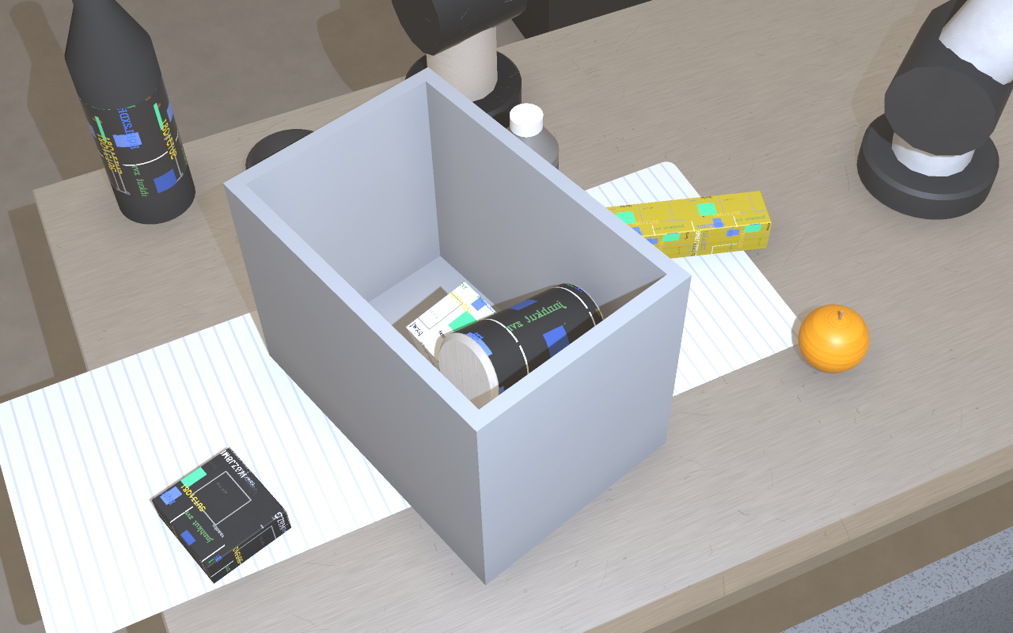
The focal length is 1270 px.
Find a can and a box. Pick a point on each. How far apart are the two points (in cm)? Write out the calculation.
Can: at (515, 341), depth ≈ 93.3 cm
Box: at (221, 514), depth ≈ 100.8 cm
Offset in the image plane ≈ 27.1 cm
Depth offset = 100.8 − 93.3 = 7.5 cm
Distance = √(offset in the image plane² + depth offset²) = √(27.1² + 7.5²) = 28.1 cm
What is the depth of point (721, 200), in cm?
120.0
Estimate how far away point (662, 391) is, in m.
1.001
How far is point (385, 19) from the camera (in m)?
2.592
